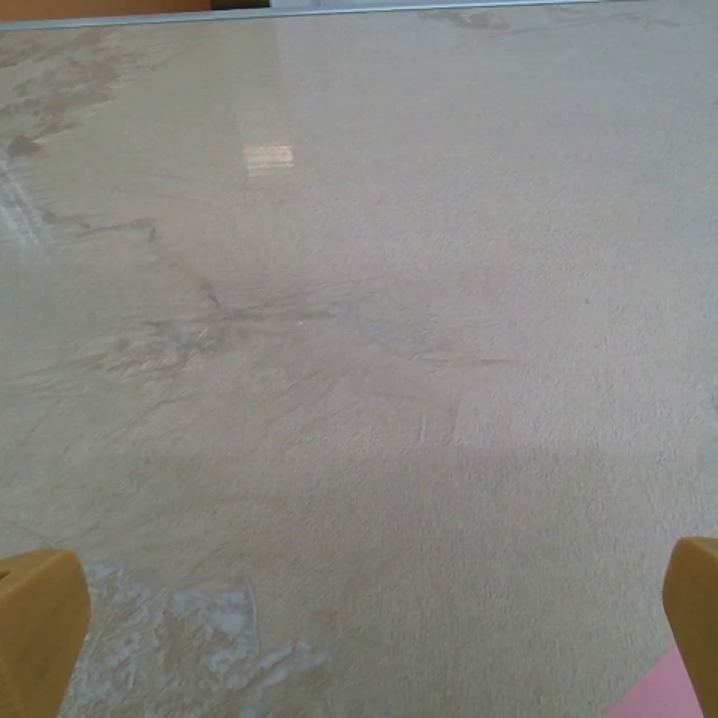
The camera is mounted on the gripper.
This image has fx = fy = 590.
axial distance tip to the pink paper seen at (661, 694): 1.7 cm
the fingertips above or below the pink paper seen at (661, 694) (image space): above
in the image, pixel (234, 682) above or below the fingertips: below
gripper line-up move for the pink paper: 6.8 cm right, 5.8 cm down
